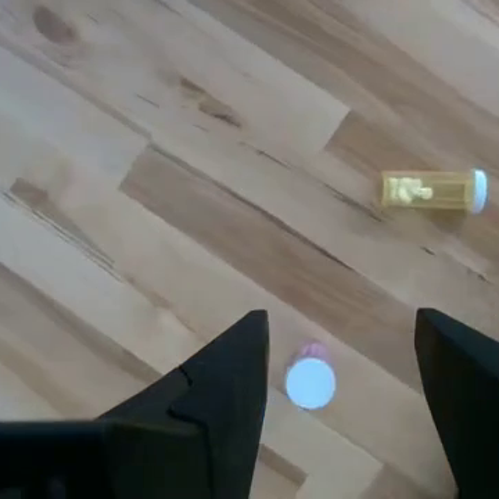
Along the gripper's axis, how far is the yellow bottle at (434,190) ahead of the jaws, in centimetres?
19.8 cm.
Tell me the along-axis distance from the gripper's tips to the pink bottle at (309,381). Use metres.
0.106 m.
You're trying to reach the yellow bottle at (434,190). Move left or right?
Right.
